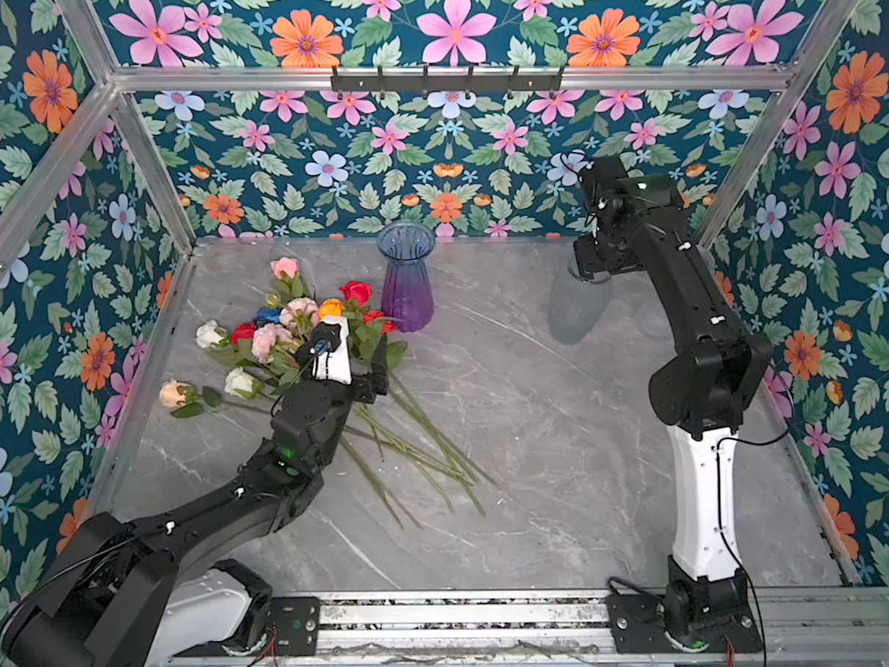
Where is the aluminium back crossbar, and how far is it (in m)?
(453, 81), 0.938 m
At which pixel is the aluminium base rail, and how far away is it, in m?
(449, 650), 0.735 m
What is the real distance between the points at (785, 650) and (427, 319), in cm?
72.3
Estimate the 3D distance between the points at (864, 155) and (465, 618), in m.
0.910
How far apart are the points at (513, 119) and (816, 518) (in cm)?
85.8
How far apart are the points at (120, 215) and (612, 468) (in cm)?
99.5
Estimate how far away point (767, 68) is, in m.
0.940
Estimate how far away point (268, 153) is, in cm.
108.2
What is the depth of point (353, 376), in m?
0.723
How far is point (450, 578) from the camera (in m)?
0.796
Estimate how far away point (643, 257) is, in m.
0.661
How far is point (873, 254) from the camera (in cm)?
81.2
